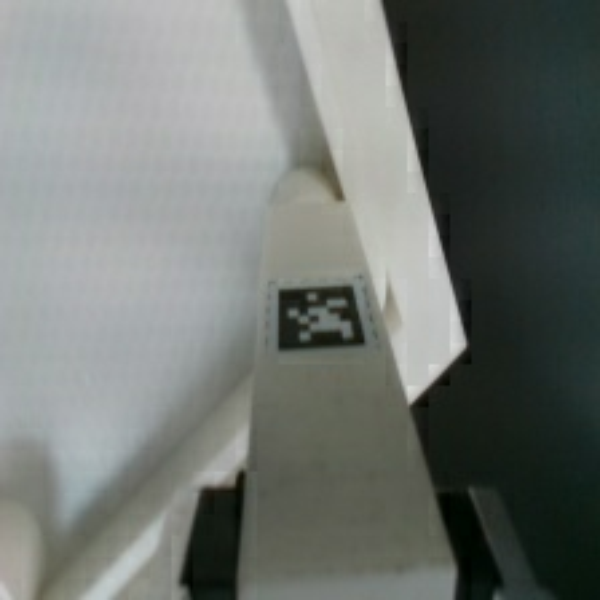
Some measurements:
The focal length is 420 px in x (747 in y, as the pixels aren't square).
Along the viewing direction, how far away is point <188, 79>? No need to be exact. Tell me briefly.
Roughly 17 centimetres.
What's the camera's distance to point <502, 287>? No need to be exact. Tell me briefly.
Around 20 centimetres.
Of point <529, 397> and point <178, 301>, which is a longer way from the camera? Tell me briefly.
Point <529, 397>, by depth.
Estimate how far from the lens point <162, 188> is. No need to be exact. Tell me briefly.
Depth: 17 centimetres.
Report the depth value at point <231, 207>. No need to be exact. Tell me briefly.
The depth is 18 centimetres.
